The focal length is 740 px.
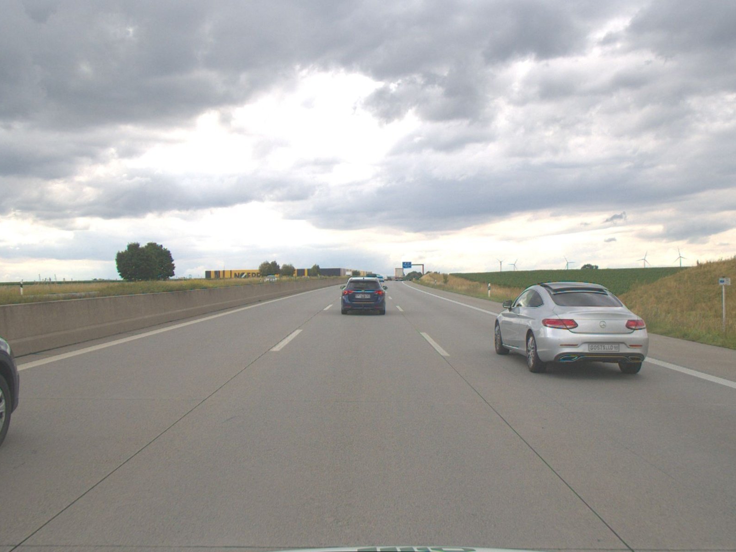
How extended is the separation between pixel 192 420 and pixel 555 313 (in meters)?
5.81

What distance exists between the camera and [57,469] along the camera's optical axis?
583cm

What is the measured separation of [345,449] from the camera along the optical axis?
6589mm

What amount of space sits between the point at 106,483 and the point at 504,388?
20.1 ft

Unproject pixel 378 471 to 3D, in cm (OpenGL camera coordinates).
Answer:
(8, -145, -578)

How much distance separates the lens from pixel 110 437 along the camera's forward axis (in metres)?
7.00

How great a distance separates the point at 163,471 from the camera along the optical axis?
584 centimetres

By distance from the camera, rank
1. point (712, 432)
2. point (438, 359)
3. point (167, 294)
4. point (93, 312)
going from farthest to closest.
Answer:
point (167, 294) → point (93, 312) → point (438, 359) → point (712, 432)

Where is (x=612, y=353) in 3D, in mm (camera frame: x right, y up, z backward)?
(3273, -989, -9907)

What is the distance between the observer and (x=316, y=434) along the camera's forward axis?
7.15m

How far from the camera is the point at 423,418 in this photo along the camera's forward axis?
811cm

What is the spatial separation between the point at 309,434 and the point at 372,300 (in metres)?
20.4

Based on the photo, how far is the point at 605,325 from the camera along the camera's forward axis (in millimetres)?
10010

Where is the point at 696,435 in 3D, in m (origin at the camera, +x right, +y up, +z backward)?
(3.23, -1.50, -7.28)

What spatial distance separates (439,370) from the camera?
39.9ft

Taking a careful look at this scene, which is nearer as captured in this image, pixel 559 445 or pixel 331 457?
pixel 331 457

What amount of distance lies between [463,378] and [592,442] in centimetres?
431

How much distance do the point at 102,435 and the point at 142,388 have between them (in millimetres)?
3040

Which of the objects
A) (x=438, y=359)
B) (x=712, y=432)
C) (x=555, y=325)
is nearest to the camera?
(x=712, y=432)

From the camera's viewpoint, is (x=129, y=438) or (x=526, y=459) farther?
(x=129, y=438)

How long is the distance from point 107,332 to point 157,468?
1308cm

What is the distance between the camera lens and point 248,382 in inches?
422

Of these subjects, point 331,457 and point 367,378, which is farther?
point 367,378
